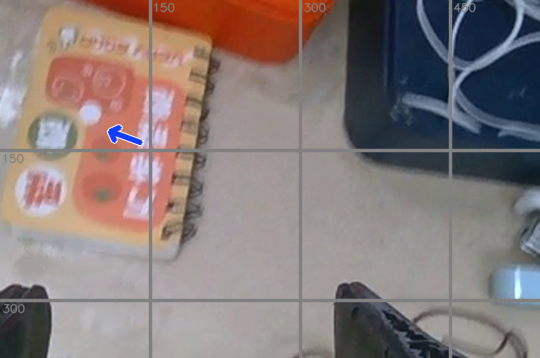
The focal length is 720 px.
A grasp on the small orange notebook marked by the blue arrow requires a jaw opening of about 83 millimetres.
